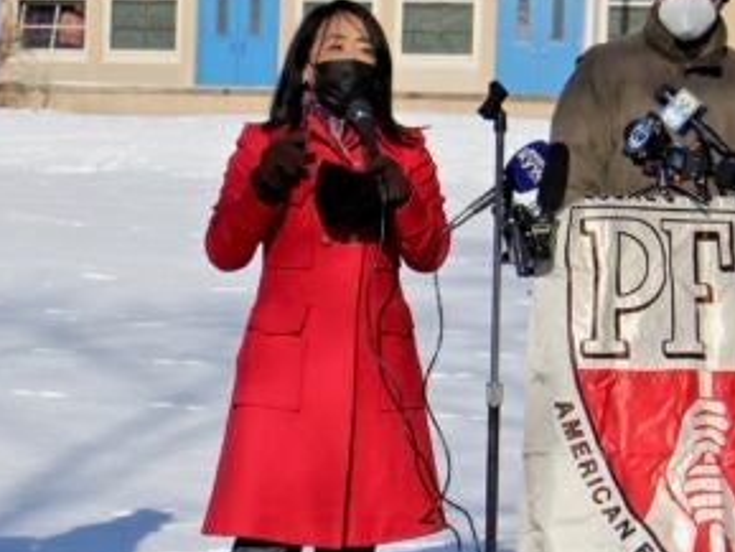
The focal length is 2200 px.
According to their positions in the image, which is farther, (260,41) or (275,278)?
(260,41)

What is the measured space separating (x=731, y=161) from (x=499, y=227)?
0.57 metres

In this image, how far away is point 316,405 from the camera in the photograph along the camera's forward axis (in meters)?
5.76

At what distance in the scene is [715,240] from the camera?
5167mm

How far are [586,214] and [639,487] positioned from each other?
25.1 inches

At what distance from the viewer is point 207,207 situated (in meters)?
22.8

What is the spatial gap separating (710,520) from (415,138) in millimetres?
1469

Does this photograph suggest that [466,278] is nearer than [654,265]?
No

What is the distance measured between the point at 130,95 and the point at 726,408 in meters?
27.9

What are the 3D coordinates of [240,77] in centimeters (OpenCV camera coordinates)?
(-198, -309, 3436)

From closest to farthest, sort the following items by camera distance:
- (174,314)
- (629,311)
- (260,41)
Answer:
1. (629,311)
2. (174,314)
3. (260,41)

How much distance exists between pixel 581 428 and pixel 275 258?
1180mm

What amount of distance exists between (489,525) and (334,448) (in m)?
0.64

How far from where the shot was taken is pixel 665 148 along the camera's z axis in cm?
529

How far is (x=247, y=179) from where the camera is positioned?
18.6ft

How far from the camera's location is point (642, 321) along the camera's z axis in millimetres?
5077

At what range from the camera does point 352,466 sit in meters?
5.76

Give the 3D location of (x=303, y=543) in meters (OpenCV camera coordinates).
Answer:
(-0.17, 0.70, 5.70)

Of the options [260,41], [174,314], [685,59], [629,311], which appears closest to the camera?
[629,311]

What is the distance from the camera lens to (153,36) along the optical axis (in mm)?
34709

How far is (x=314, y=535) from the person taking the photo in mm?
5686

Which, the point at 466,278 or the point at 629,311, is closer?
the point at 629,311

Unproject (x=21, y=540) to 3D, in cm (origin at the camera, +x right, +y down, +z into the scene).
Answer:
(-148, 113, 933)
